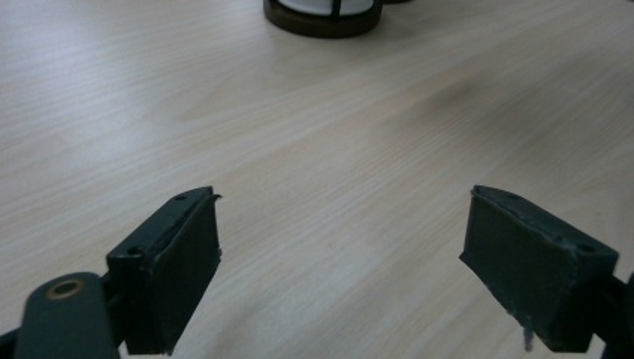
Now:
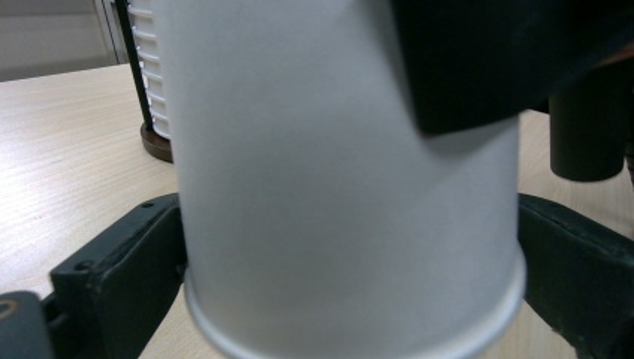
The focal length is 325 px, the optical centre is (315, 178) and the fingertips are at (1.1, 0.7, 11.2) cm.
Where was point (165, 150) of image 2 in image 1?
[293, 20]
